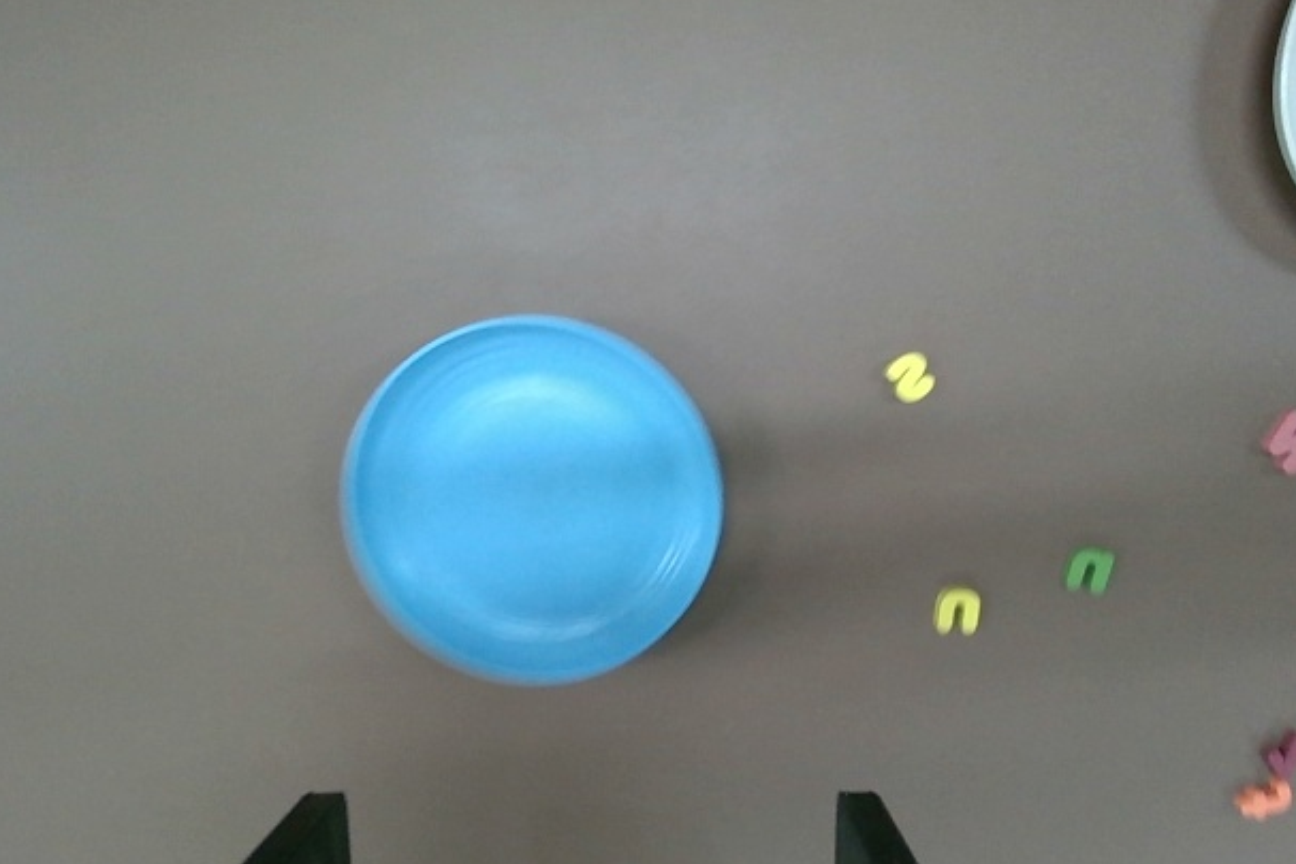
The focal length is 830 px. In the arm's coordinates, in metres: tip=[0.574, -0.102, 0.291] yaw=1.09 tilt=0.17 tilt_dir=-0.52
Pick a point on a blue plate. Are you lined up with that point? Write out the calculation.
Blue plate: pixel (534, 476)
Where the gripper would land: (631, 474)
Error right in the picture ≈ -0.053 m
Error up in the picture ≈ 0.000 m
Picture right, in the arm's axes = (cos(yaw), sin(yaw)) = (cos(1.09), sin(1.09)) = (0.462, 0.887)
Picture up, in the arm's axes = (-sin(yaw), cos(yaw)) = (-0.887, 0.462)
Move = error right · picture right + error up · picture up = -0.053 · (0.462, 0.887) + 0.000 · (-0.887, 0.462) = (-0.024, -0.047) m
New position = tip + move = (0.574, -0.102) + (-0.024, -0.047) = (0.550, -0.149) m
Length of the move = √((-0.024)² + (-0.047)²) = 0.053 m
Lined up (within 0.02 m)? 0.053 ≥ 0.02, so no
